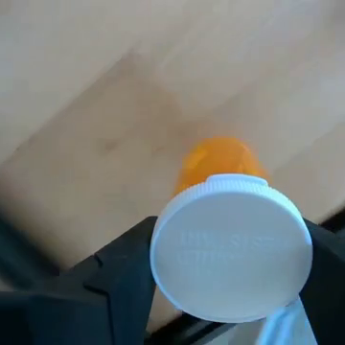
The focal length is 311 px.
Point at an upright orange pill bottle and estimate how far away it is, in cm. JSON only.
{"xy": [229, 239], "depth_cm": 9.4}
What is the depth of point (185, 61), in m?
0.15
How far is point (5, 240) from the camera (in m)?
0.16
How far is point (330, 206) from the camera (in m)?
0.20
